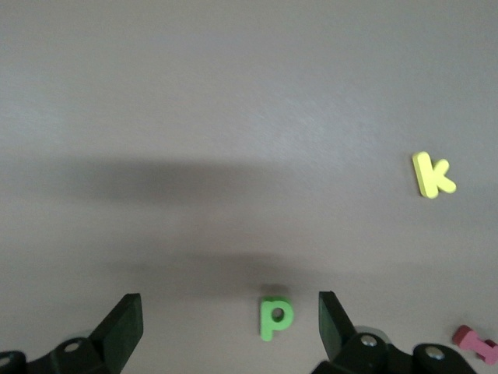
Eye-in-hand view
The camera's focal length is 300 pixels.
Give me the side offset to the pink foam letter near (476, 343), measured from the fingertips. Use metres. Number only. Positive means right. +0.183
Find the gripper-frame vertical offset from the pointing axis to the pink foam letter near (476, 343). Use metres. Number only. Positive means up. -0.065
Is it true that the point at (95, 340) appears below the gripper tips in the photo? yes
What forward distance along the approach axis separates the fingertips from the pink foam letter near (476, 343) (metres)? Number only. 0.054
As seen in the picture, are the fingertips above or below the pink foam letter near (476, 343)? above
